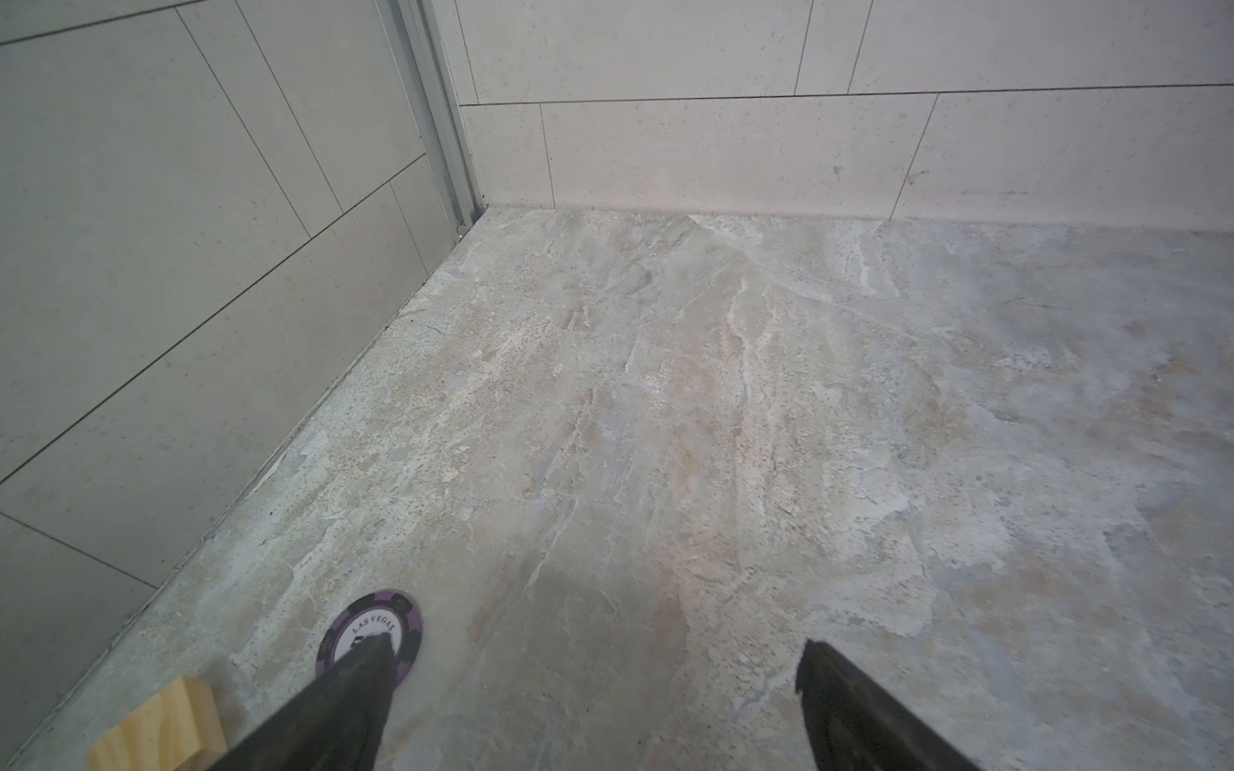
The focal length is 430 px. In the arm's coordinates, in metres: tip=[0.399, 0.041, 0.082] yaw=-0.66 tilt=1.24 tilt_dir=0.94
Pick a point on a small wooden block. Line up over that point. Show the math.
Small wooden block: at (169, 737)
Going straight down, the gripper lands at: (614, 731)
Gap right in the picture ≈ -0.153 m
Gap up in the picture ≈ 0.000 m
Picture right, in the arm's axes = (cos(yaw), sin(yaw)) = (cos(-0.66), sin(-0.66)) = (0.790, -0.613)
Picture up, in the arm's axes = (-sin(yaw), cos(yaw)) = (0.613, 0.790)
Move = gap right × picture right + gap up × picture up = -0.153 × (0.790, -0.613) + 0.000 × (0.613, 0.790) = (-0.121, 0.094) m
Target = tip + move = (0.399, 0.041) + (-0.121, 0.094) = (0.278, 0.135) m
Distance to move = √((-0.121)² + 0.094²) = 0.153 m
Already lined up (within 0.02 m)? 0.153 ≥ 0.02, so no
